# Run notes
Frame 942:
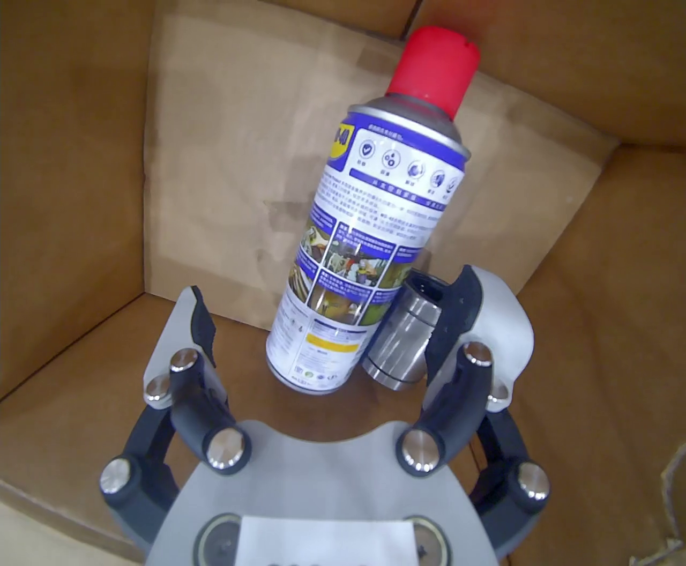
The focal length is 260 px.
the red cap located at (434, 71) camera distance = 10 cm
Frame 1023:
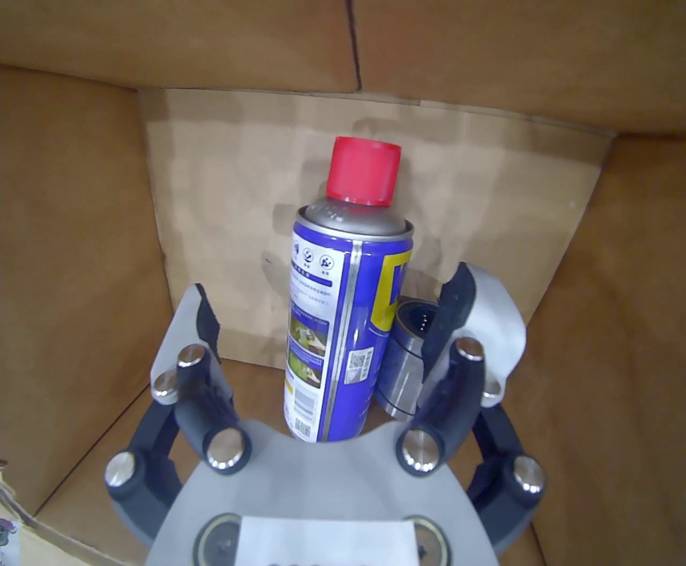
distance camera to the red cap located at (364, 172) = 11 cm
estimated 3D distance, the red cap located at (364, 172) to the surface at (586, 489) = 19 cm
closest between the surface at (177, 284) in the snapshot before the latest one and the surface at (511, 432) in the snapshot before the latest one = the surface at (511, 432) in the snapshot before the latest one
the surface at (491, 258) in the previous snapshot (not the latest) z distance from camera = 18 cm
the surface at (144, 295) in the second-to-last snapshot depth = 21 cm
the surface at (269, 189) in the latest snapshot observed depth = 17 cm
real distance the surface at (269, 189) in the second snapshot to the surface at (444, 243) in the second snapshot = 12 cm
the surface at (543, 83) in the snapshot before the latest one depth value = 11 cm
